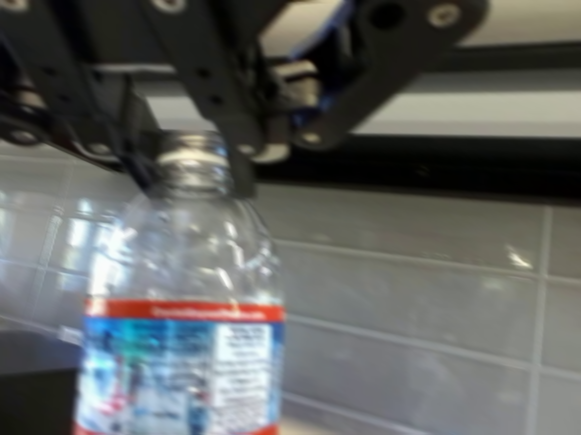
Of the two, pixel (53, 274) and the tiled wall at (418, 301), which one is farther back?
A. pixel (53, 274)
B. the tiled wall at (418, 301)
A.
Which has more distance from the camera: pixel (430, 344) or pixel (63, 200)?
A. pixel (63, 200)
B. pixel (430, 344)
A.
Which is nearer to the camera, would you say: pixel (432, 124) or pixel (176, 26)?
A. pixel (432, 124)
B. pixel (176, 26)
B.
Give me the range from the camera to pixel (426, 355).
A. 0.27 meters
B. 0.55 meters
B.
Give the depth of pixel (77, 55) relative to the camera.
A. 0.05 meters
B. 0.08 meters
B.
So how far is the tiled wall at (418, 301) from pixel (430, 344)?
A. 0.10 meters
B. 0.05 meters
B.
